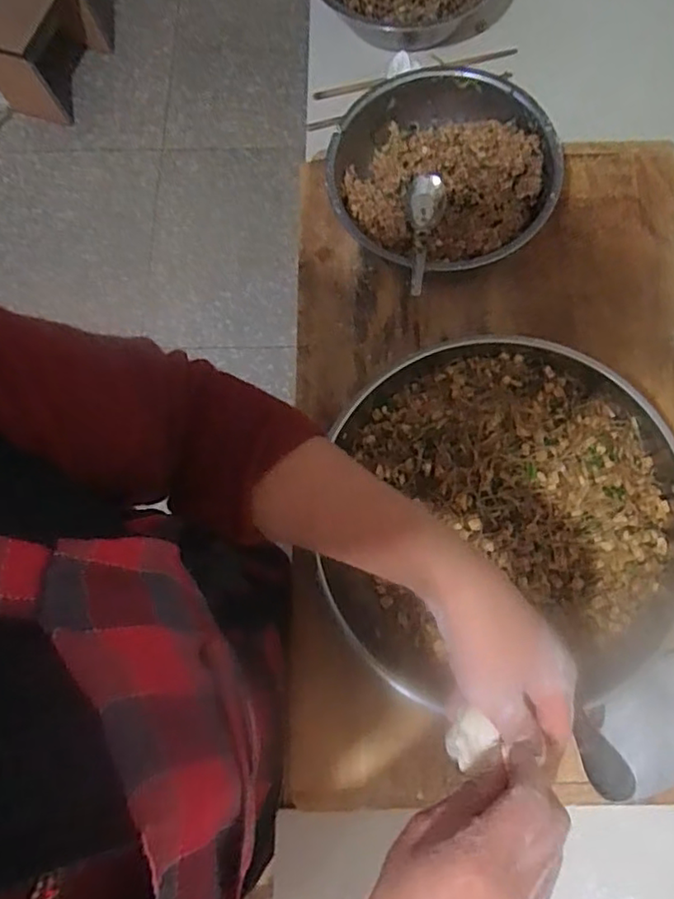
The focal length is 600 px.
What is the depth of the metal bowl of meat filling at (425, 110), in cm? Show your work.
Edges: (325, 169), (564, 169)
True size ≈ 25.7 cm
Apparent size = 564 − 325 = 239 px
Depth = focal length × true size ÷ apparent size = 600 × 25.7 ÷ 239 = 64.5 cm
